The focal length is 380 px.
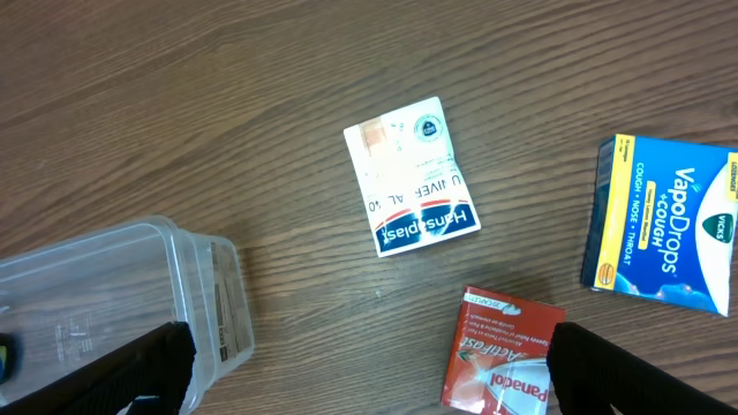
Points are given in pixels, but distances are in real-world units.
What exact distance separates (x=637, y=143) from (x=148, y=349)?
31.2 cm

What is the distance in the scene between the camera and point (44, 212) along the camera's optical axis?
0.395 metres

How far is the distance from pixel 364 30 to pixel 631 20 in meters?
0.222

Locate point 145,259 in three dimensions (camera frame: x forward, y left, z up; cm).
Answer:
(35.9, 21.2, -5.2)

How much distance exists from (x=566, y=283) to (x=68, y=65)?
548 mm

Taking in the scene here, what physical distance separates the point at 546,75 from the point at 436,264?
0.598ft

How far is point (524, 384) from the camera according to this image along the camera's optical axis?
25.6 centimetres

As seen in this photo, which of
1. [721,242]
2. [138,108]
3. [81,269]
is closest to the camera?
[721,242]

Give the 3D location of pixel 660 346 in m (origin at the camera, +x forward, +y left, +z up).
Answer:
(0.270, -0.215, -0.103)

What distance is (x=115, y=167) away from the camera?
384mm

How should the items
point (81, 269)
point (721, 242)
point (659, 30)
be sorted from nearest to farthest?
point (721, 242), point (659, 30), point (81, 269)

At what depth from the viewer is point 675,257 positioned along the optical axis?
0.248 metres

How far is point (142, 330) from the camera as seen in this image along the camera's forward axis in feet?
1.166

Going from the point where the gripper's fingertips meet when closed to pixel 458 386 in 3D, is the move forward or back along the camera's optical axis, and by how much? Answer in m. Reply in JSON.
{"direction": "forward", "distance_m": 0.170}

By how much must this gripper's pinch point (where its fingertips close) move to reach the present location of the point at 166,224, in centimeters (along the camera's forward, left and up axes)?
(15.5, 13.3, 2.3)

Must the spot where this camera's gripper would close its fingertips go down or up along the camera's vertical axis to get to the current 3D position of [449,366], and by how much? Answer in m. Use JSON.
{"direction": "down", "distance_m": 0.082}

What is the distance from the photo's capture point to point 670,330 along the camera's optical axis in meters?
0.270

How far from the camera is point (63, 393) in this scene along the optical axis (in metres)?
0.060

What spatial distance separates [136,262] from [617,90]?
45.4cm

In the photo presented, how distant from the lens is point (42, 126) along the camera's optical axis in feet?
1.348

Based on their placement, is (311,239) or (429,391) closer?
(429,391)

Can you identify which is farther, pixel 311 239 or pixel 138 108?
pixel 138 108

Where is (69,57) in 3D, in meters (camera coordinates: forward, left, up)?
(0.415, 0.332, 0.167)

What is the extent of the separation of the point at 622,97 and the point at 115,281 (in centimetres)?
48.6

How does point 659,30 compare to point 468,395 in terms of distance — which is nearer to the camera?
point 468,395

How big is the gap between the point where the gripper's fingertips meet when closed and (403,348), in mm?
229

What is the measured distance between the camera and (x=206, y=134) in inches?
14.46
